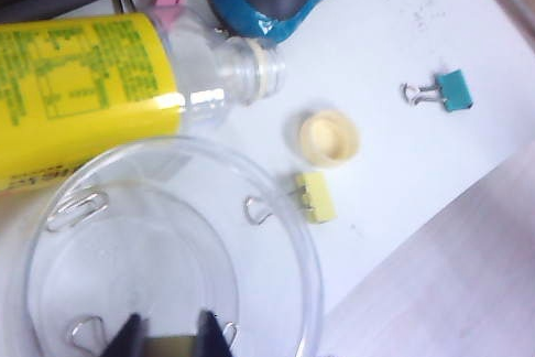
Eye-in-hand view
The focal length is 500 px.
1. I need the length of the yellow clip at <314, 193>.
about 0.026 m
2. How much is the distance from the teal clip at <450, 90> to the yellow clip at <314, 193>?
about 0.146 m
